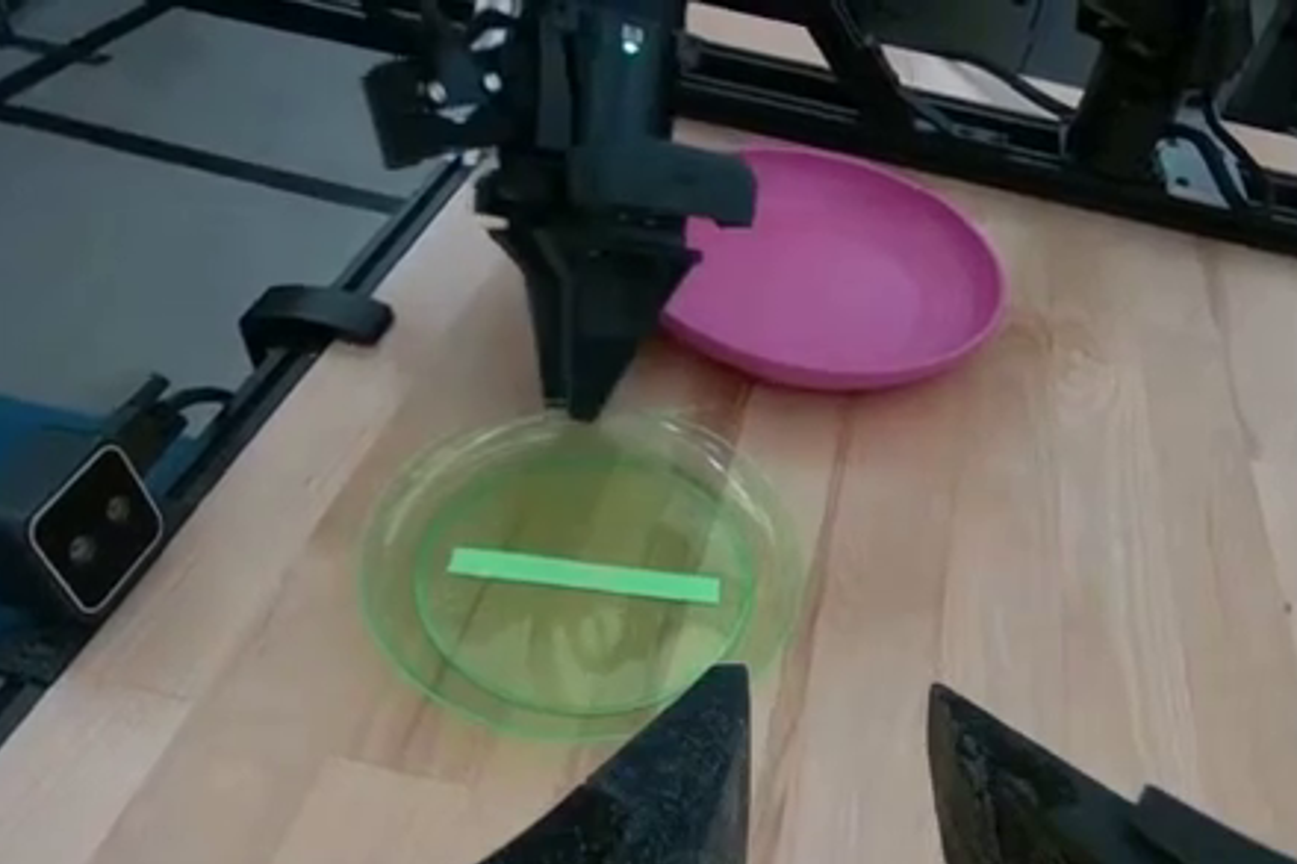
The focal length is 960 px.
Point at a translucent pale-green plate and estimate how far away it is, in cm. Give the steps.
Location: (626, 496)
Endpoints: (361, 576), (800, 576)
Span in the image = 800 - 361 = 439 px
True span ≈ 15.7 cm
Distance from the camera = focal length × true span / span in the image = 960 × 15.7 / 439 = 34.3 cm
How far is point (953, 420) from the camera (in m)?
0.432
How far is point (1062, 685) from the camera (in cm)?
34.3
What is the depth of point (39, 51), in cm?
224.8
